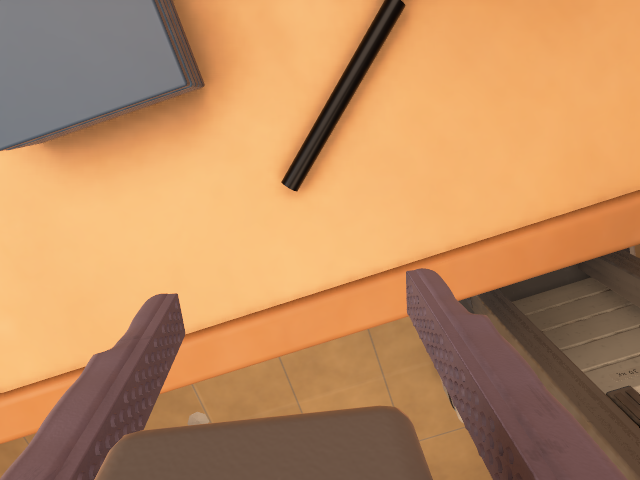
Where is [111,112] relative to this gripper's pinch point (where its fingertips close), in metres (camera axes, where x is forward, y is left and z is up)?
(0.142, 0.131, 0.108)

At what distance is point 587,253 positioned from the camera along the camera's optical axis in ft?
1.34

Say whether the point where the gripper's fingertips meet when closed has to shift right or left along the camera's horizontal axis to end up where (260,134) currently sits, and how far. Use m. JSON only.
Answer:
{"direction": "left", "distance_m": 0.039}

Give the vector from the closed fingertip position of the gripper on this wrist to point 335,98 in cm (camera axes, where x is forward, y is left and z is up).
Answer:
(18.4, -2.1, 13.1)

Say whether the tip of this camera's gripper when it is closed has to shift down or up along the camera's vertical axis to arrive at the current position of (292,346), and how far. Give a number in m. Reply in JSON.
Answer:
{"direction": "down", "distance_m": 0.075}

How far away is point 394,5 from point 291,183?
5.91 inches

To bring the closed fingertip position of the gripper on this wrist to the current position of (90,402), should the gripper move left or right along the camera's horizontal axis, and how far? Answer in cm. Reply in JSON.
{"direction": "left", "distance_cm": 4.3}

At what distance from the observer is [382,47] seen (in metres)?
0.36

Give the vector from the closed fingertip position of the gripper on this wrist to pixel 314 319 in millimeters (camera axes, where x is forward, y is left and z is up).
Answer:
(247, -4, -49)

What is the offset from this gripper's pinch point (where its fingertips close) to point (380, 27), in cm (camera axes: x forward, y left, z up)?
(17.0, -5.3, 17.8)

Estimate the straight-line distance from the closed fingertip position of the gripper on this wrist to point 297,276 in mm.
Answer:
245

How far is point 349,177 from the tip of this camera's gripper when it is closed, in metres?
0.23

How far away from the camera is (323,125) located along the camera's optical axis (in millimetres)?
356

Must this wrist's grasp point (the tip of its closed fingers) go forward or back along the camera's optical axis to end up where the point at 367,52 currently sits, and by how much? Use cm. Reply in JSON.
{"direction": "forward", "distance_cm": 17.4}

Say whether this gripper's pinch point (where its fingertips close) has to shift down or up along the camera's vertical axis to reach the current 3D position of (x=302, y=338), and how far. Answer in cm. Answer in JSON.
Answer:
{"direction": "down", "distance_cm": 6.7}

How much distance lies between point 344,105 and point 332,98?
0.01 meters

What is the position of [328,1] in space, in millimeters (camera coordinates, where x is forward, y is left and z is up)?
(344, -6, 178)

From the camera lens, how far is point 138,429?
0.12 m

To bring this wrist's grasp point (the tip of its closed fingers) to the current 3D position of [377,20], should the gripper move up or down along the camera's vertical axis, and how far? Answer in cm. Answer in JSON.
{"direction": "up", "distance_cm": 18.3}
